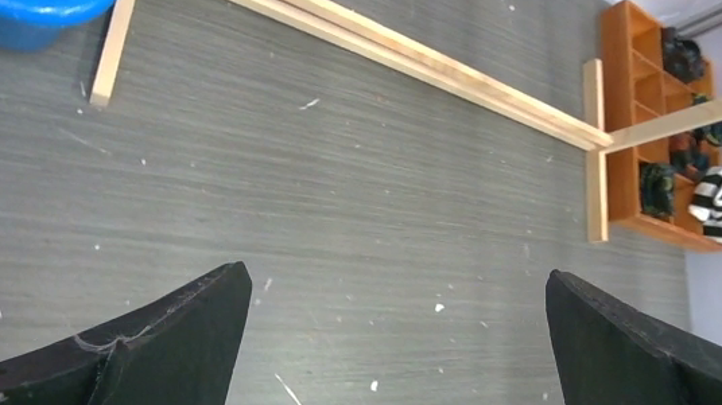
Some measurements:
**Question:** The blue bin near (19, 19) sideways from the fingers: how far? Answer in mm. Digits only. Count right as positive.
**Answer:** -197

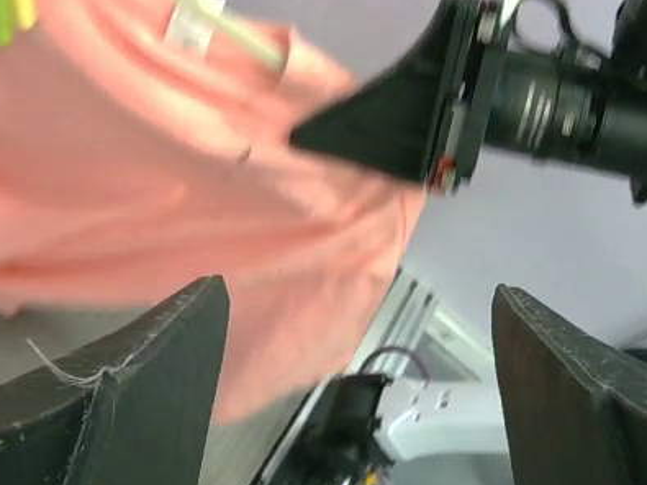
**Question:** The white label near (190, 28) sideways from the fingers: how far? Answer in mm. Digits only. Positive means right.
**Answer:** -94

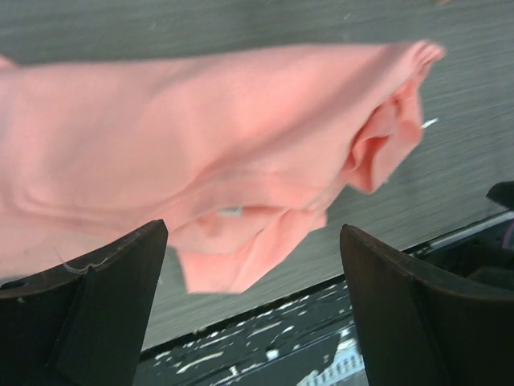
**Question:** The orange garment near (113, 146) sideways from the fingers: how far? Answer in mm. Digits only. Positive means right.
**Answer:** -105

